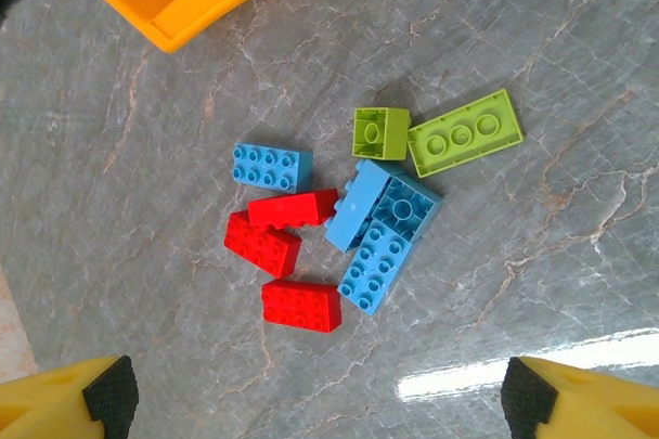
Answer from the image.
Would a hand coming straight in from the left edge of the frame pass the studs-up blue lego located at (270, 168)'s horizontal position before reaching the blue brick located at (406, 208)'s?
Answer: yes
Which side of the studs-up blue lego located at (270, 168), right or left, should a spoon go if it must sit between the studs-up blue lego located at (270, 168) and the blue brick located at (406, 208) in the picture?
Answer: right
